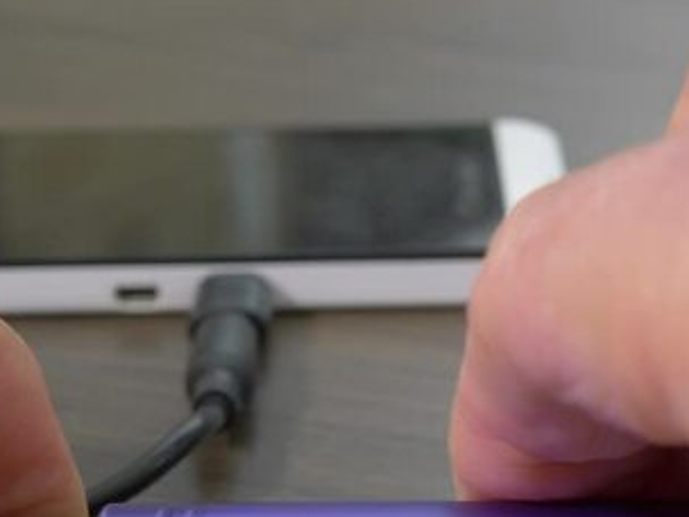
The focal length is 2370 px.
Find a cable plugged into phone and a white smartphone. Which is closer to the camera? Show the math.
Cable plugged into phone: pixel (205, 379), depth ≈ 33.0 cm
White smartphone: pixel (214, 209), depth ≈ 36.9 cm
Depths: 33.0 < 36.9
Closer: cable plugged into phone
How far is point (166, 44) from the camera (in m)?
0.470
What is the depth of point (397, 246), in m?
0.358
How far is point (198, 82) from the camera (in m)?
0.449
